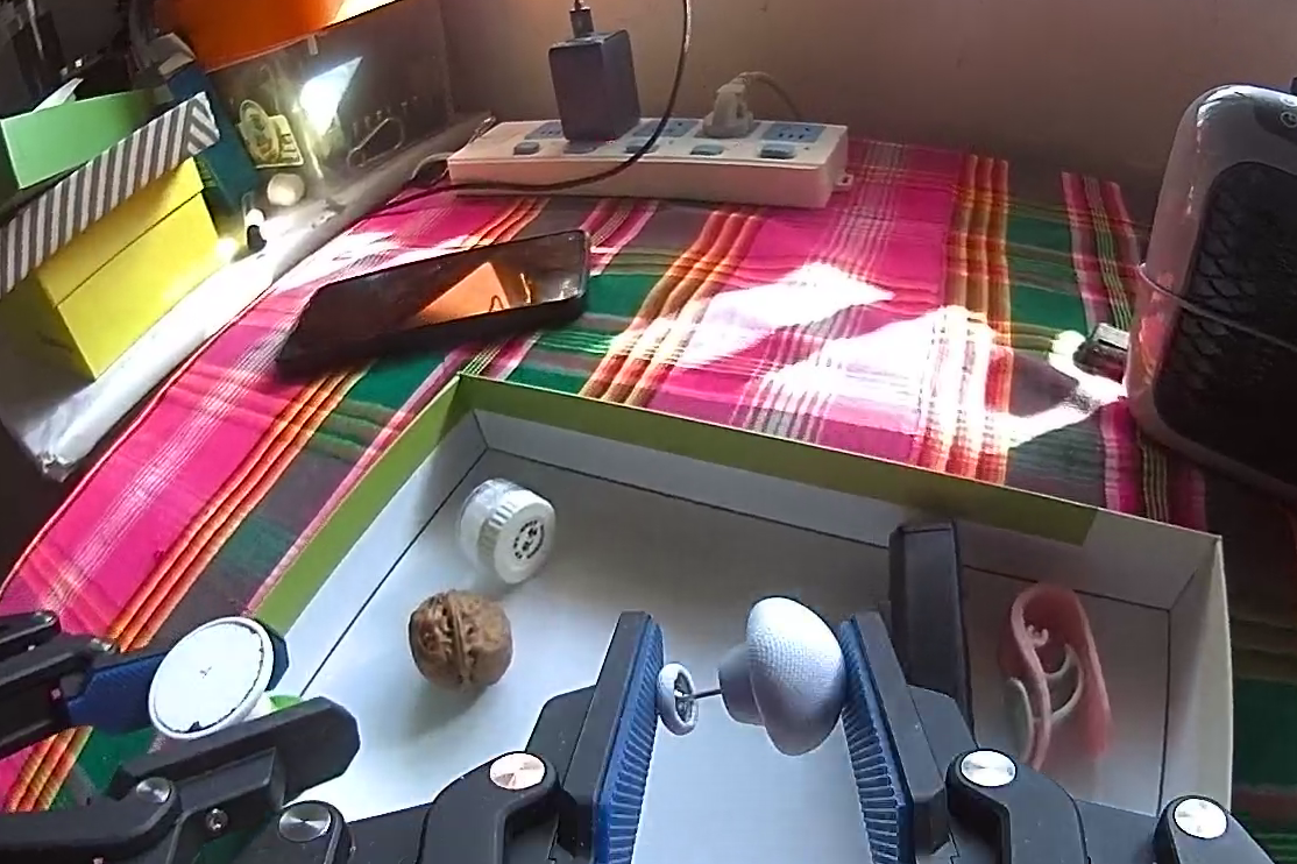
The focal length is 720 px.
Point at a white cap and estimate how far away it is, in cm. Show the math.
Pixel: (504, 526)
Opposite edges: (482, 566), (532, 491)
Span in the image = sqrt((532 - 482)**2 + (566 - 491)**2) = 90 px
Physical span ~ 2.6 cm
Depth = focal length * physical span / span in the image = 720 * 2.6 / 90 = 20.8 cm
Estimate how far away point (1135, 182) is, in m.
0.410
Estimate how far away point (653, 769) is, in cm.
16.6
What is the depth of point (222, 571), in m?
0.219
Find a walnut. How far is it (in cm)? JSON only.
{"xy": [459, 631], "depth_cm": 17.0}
